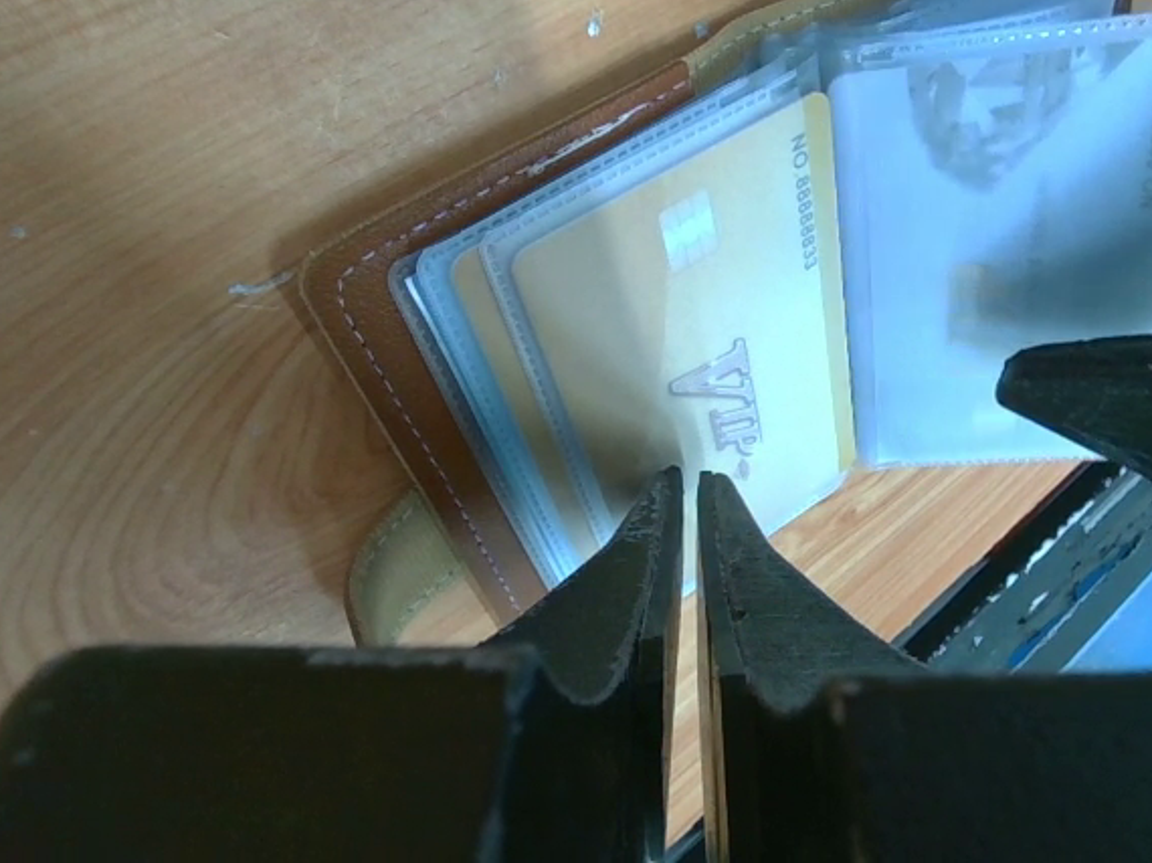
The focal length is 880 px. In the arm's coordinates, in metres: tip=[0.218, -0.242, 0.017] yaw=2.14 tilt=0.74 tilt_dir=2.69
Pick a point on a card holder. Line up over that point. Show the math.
Card holder: pixel (344, 275)
Going straight down, the gripper lands at: (648, 456)
Offset right in the picture: about -0.048 m
Offset up in the picture: about 0.050 m
Picture right, in the arm's axes = (cos(yaw), sin(yaw)) = (cos(2.14), sin(2.14)) = (-0.539, 0.842)
Picture up, in the arm's axes = (-sin(yaw), cos(yaw)) = (-0.842, -0.539)
Move = offset right * picture right + offset up * picture up = -0.048 * (-0.539, 0.842) + 0.050 * (-0.842, -0.539) = (-0.016, -0.067) m
Goal = tip + move = (0.218, -0.242) + (-0.016, -0.067) = (0.202, -0.309) m
Distance to move = sqrt((-0.016)^2 + (-0.067)^2) = 0.069 m
Lined up before moving (within 0.02 m)? 0.069 >= 0.02, so no
